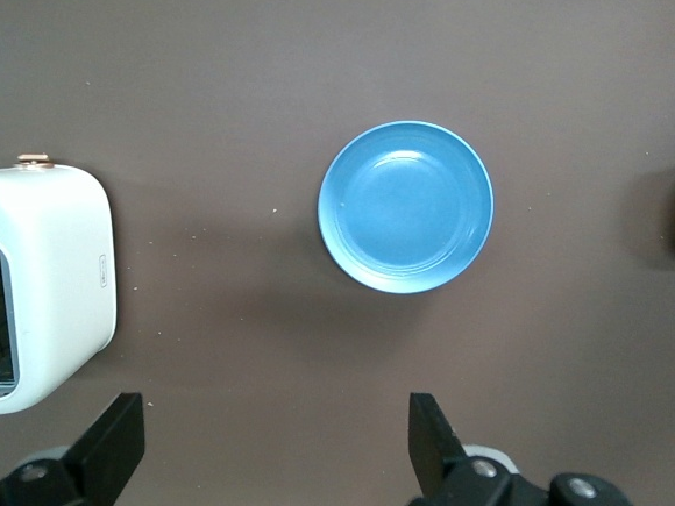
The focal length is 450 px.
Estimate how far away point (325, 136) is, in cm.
52.3
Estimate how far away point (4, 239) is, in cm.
38.0
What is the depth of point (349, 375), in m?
0.577
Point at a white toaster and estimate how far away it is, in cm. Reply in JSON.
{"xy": [25, 287], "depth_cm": 38.8}
